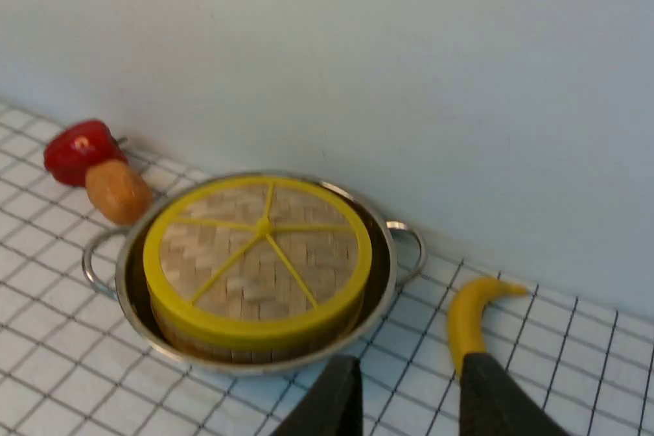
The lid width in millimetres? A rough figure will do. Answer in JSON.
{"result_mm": 220}
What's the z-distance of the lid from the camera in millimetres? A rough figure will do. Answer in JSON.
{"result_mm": 571}
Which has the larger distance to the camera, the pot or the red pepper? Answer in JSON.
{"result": "red pepper"}
